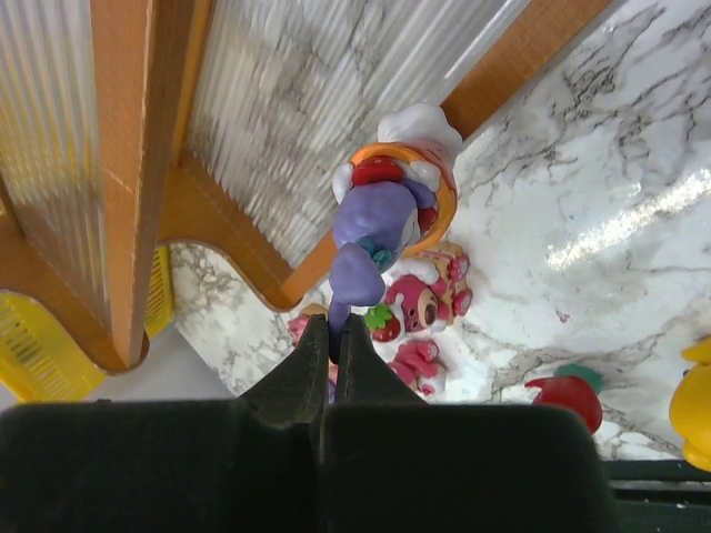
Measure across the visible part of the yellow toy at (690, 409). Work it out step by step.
Actual span ≈ 5.2 cm
Edge pixels: (690, 348), (690, 463)
Apparent span = 463 - 348 = 115 px
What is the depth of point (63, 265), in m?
0.301
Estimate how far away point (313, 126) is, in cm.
29.2
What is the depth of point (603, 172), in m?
0.193
